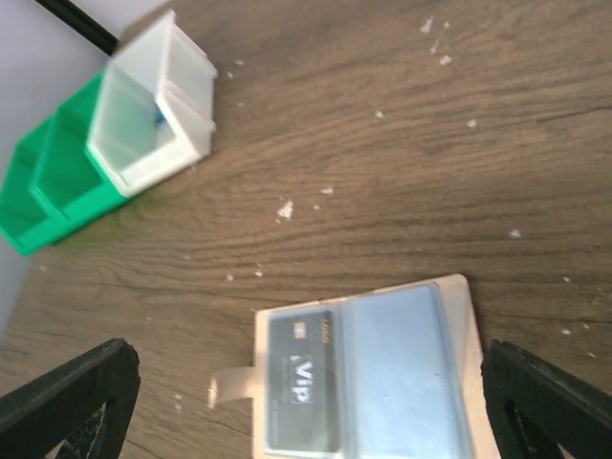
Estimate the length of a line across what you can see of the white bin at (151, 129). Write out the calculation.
True size ~ 17.3 cm
Edge pixels: (92, 154), (211, 66)
Apparent size = sqrt((211 - 92)**2 + (154 - 66)**2) = 148 px
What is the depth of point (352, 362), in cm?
23.4
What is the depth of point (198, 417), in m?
0.30
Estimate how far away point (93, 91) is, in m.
0.50
